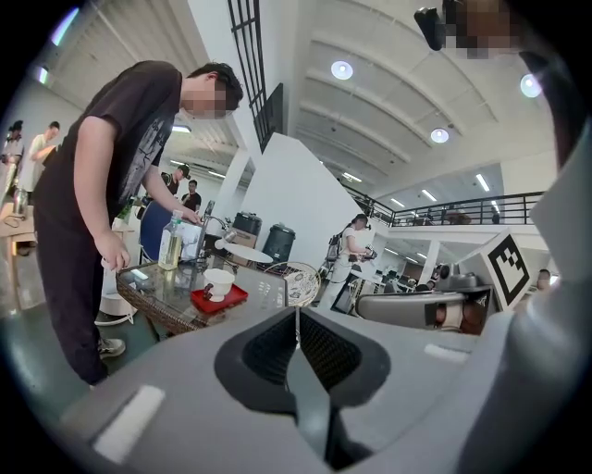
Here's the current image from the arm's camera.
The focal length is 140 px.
Depth comparison of pixel 321,234 and pixel 241,240: the farther is pixel 321,234.
In this image, the depth of pixel 379,255 is roughly 5.6 m.
The actual distance between pixel 321,234 and pixel 267,135 is close to 3.4 m.
From the lens, pixel 267,135 is about 3.7 m away.
From the viewpoint, pixel 414,222 is farther than pixel 277,148 by approximately 0.7 m.
The direct distance between pixel 311,261 and pixel 241,240 works out to 1.7 m.
The z-distance from the camera to pixel 311,261 is 3.5 m.
The actual distance between pixel 379,255 and pixel 277,148 is close to 5.7 m.
